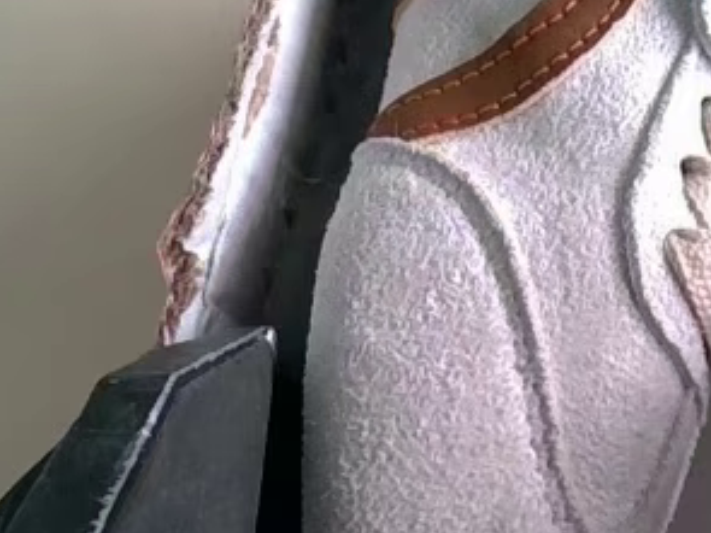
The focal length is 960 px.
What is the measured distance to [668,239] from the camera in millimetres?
98

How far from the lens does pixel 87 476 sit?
68mm

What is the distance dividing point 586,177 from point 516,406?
2.6cm

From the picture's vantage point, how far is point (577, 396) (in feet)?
0.31

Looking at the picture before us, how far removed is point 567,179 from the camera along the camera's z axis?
10.0cm

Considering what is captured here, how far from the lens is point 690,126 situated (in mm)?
103

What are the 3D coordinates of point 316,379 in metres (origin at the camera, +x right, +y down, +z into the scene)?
(-0.004, 0.011, 0.096)

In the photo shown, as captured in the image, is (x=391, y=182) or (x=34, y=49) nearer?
(x=391, y=182)

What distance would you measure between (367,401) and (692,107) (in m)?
0.05

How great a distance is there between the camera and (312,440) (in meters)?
0.09

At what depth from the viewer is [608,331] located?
0.10 metres

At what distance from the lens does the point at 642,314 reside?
0.10 meters

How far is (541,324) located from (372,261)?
19 mm

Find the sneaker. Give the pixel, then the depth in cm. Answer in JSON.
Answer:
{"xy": [514, 372], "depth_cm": 9.4}

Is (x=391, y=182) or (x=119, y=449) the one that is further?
(x=391, y=182)

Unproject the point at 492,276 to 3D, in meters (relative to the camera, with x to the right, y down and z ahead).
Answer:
(0.014, 0.001, 0.097)

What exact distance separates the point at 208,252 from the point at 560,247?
0.04m
